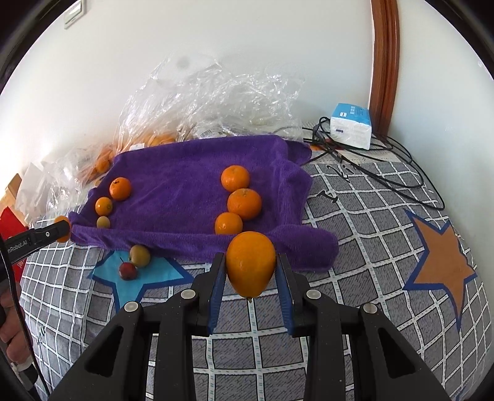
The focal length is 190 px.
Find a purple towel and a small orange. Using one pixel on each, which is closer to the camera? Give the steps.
Purple towel: at (173, 205), depth ≈ 25.8 cm
Small orange: at (244, 202), depth ≈ 21.3 cm
Compare the depths: 21.3 < 25.8
Closer: small orange
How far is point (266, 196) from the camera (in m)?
0.251
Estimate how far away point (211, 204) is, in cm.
25.3
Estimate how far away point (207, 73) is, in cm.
33.5
